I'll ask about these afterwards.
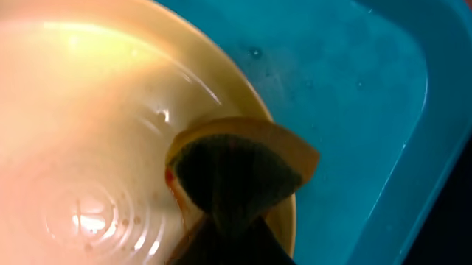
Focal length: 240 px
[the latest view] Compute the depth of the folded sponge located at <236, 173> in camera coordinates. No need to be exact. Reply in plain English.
The folded sponge located at <236, 173> has a depth from the camera of 9 cm.
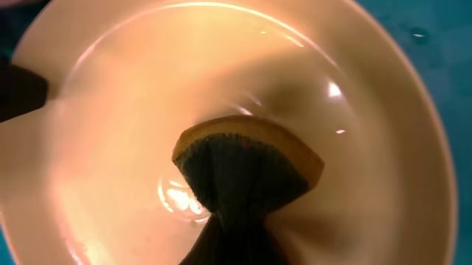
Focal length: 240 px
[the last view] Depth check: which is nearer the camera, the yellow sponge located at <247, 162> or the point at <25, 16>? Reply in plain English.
From the camera's viewpoint, the closer of the yellow sponge located at <247, 162> and the point at <25, 16> is the yellow sponge located at <247, 162>.
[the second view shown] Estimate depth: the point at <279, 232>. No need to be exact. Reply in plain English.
Measured from the camera, the point at <279, 232> is 10 cm away.
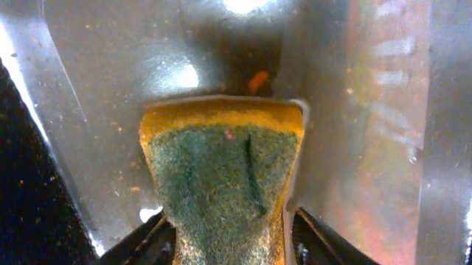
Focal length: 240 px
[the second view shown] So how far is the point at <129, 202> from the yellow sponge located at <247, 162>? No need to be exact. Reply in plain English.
Taking depth into account, the point at <129, 202> and the yellow sponge located at <247, 162> are 7 cm apart.
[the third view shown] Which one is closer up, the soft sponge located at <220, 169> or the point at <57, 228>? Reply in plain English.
In the comparison between the soft sponge located at <220, 169> and the point at <57, 228>, the closer to the camera is the soft sponge located at <220, 169>.
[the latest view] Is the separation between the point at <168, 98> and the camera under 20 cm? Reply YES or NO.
YES
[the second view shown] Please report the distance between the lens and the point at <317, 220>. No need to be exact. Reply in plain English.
From the look of it, the point at <317, 220> is 10 cm from the camera.
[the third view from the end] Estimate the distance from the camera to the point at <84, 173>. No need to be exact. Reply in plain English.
The distance between the lens and the point at <84, 173> is 10 cm.
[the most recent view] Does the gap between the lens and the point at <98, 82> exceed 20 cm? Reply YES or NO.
NO
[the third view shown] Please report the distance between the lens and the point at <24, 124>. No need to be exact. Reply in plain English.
From the look of it, the point at <24, 124> is 9 cm from the camera.
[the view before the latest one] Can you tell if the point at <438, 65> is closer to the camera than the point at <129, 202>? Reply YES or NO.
YES
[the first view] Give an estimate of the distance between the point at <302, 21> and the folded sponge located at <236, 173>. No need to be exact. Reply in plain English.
The vector from the point at <302, 21> to the folded sponge located at <236, 173> has a length of 8 cm.
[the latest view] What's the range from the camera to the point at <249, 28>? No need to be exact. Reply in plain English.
The point at <249, 28> appears at a camera distance of 8 cm.
